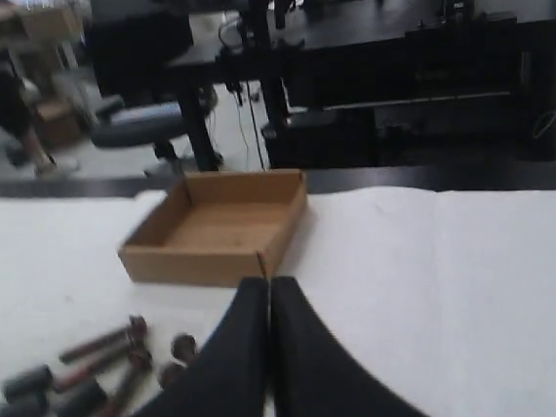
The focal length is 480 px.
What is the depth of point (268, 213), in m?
0.454
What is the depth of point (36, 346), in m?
0.334
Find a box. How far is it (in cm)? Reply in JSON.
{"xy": [221, 229], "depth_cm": 43.9}
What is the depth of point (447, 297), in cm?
34.2
